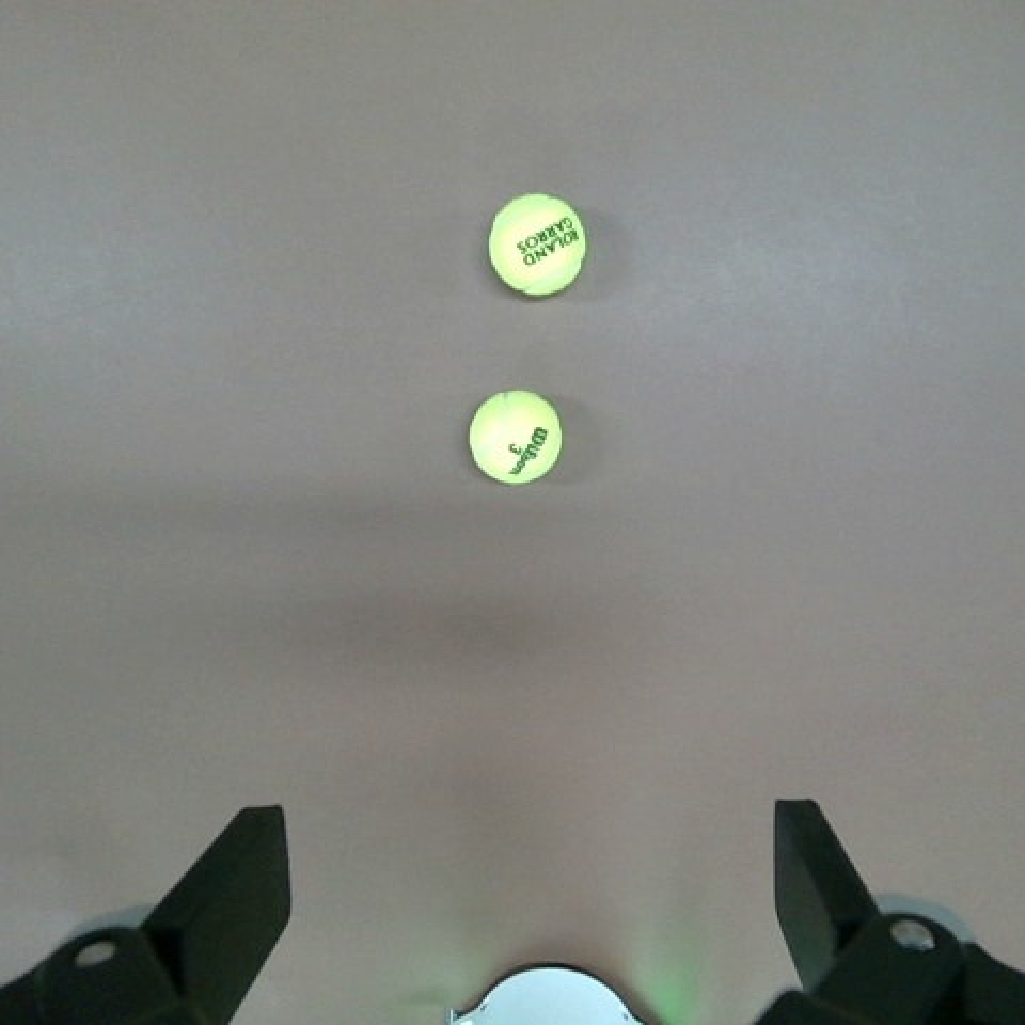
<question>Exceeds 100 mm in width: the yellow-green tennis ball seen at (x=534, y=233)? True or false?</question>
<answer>false</answer>
